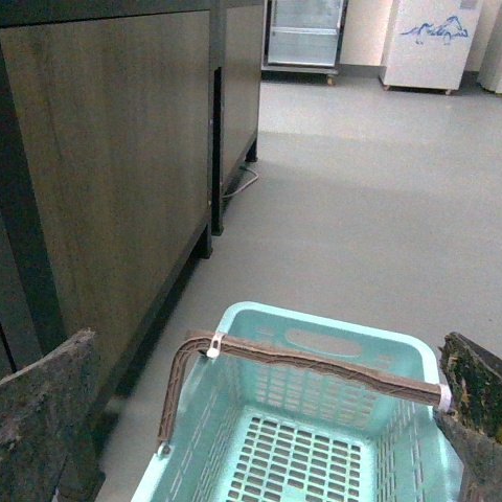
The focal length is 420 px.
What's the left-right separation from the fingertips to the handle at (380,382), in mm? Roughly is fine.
Right 123 mm.
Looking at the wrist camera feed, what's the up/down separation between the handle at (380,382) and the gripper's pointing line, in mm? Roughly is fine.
Down 205 mm.
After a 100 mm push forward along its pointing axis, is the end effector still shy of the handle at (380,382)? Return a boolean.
True
